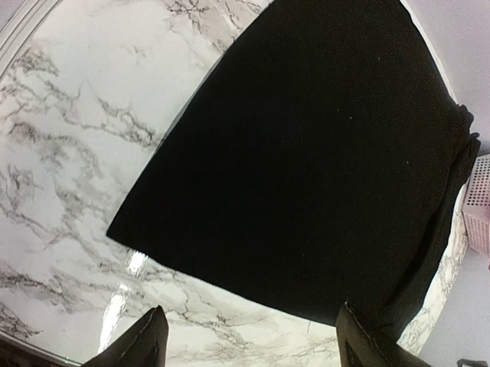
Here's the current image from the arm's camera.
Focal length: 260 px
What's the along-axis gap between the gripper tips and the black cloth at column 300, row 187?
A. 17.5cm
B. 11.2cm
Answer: A
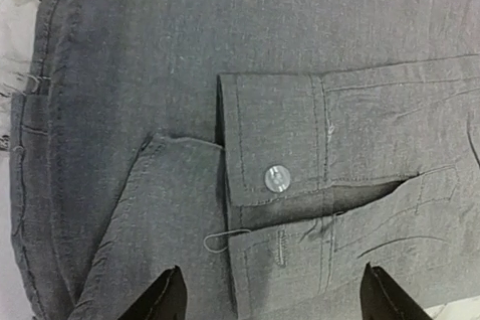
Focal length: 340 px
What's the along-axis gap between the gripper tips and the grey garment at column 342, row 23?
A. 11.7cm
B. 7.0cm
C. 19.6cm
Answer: A
